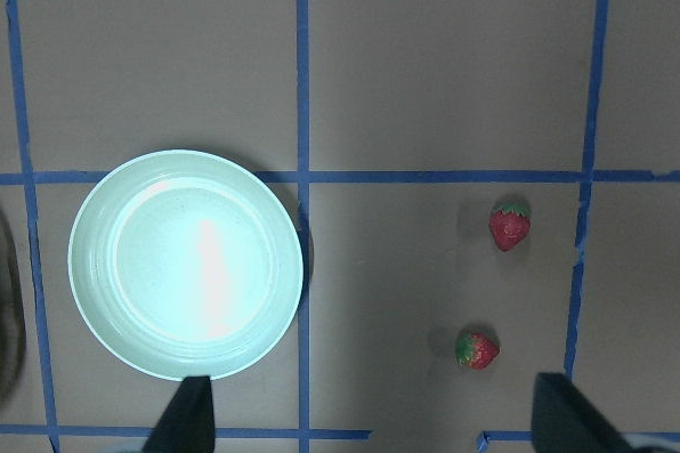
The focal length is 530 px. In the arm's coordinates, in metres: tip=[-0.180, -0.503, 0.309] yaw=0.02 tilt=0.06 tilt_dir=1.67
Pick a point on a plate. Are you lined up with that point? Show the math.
Plate: pixel (185, 266)
Where the gripper would land: (356, 252)
Error right in the image ≈ -0.149 m
Error up in the image ≈ -0.009 m
Image right, in the arm's axes = (cos(yaw), sin(yaw)) = (cos(0.02), sin(0.02)) = (1.000, 0.020)
Image up, in the arm's axes = (-sin(yaw), cos(yaw)) = (-0.020, 1.000)
Move = error right × image right + error up × image up = -0.149 × (1.000, 0.020) + (-0.009) × (-0.020, 1.000) = (-0.149, -0.012) m
Target = tip + move = (-0.180, -0.503) + (-0.149, -0.012) = (-0.329, -0.515) m
Distance to move = √((-0.149)² + (-0.012)²) = 0.149 m
Lined up (within 0.02 m)? 0.149 ≥ 0.02, so no
